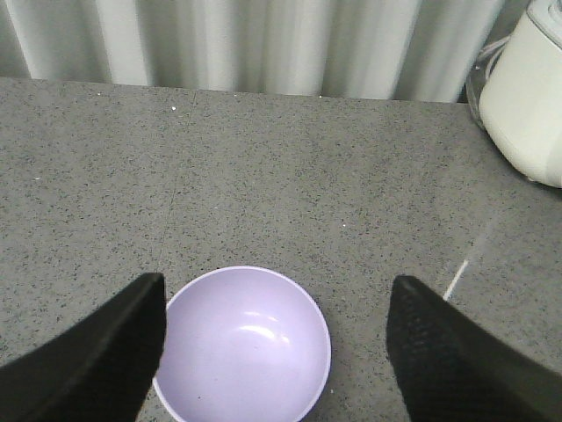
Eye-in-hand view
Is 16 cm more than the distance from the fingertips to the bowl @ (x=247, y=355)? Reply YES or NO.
NO
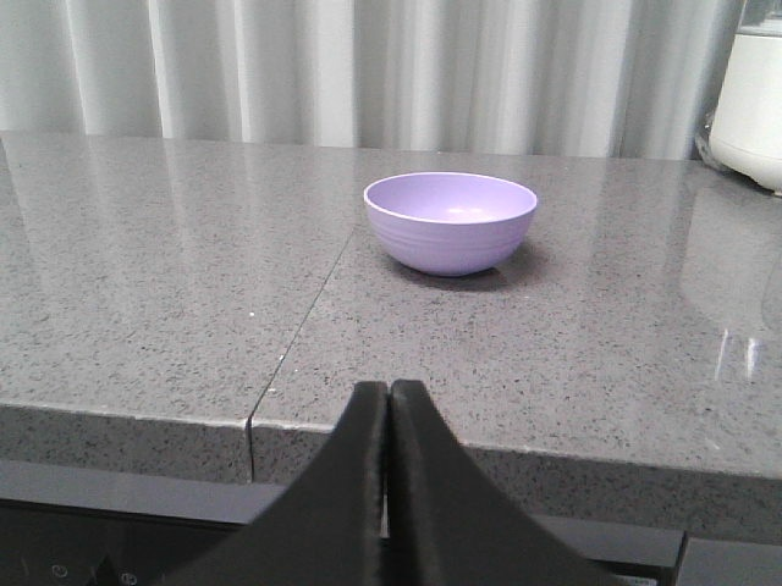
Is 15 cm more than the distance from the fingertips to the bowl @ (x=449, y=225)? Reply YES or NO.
NO
